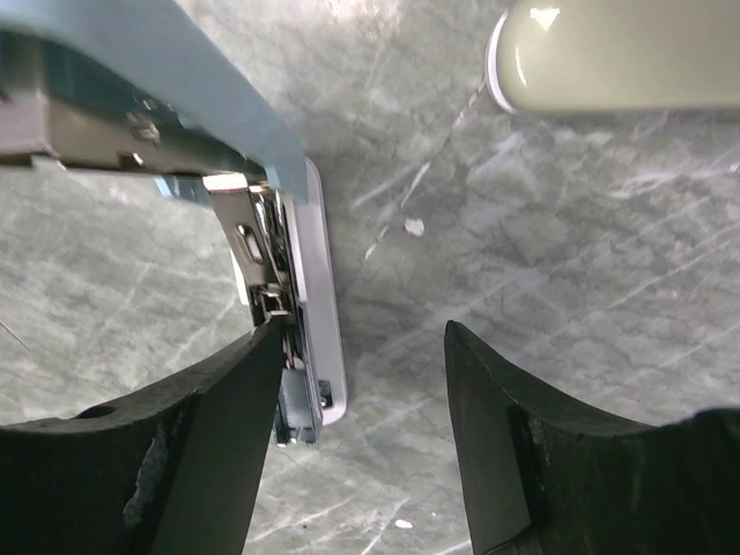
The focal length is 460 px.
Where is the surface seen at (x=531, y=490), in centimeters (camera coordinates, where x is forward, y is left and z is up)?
(6.3, -2.2, -3.0)

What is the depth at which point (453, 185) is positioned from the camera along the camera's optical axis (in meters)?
0.153

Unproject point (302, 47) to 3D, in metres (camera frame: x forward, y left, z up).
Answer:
(0.140, 0.023, 0.070)

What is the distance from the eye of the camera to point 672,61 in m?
0.099

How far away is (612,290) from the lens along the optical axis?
164 mm

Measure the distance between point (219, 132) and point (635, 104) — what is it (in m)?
0.093

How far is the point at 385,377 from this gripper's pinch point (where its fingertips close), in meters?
0.040

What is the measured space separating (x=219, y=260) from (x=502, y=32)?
11.8 centimetres

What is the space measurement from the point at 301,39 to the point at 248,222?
2.50 inches

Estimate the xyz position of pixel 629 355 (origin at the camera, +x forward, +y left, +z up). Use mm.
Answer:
(173, -96, -31)

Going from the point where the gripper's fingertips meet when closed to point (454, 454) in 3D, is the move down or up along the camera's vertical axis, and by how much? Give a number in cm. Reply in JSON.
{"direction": "down", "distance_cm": 5.9}

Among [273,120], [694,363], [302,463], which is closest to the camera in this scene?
[273,120]

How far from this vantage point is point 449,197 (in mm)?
155

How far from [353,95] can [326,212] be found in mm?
39

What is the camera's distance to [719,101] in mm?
101

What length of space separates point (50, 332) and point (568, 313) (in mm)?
204

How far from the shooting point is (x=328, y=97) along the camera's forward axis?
145mm

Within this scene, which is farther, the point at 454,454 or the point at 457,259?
the point at 454,454

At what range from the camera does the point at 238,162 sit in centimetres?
10.2

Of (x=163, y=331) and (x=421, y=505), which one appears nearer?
(x=163, y=331)

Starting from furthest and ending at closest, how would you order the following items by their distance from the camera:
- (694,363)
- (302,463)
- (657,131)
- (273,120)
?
(302,463)
(694,363)
(657,131)
(273,120)

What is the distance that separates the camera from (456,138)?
0.147m

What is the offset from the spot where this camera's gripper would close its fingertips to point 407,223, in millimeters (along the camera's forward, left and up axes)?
(9, -15, 36)

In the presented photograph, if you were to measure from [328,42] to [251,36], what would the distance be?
0.95 inches

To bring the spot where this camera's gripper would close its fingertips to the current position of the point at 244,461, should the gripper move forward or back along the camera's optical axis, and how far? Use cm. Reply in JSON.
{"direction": "back", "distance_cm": 4.3}

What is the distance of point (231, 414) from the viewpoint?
0.319 feet
